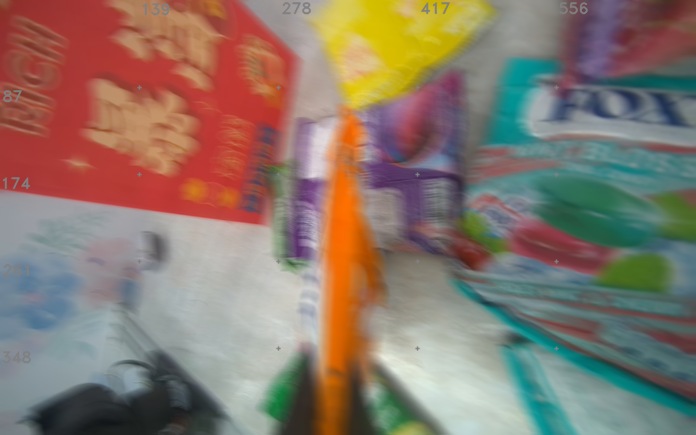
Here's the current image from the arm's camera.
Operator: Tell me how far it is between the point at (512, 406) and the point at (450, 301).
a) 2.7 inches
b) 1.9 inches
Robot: a
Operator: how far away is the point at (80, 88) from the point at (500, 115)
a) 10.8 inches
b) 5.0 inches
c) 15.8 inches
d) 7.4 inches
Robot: a
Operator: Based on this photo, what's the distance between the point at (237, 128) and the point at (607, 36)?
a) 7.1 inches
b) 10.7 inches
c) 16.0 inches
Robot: b
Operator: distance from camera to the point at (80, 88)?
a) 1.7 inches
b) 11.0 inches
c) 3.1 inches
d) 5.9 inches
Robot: d
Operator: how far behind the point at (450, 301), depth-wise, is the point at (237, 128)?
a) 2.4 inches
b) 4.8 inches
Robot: a
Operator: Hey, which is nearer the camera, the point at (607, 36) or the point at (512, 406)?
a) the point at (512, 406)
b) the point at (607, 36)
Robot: b
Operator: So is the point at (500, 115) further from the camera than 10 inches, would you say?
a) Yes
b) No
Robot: b
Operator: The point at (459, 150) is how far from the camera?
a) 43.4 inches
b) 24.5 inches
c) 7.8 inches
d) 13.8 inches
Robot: c
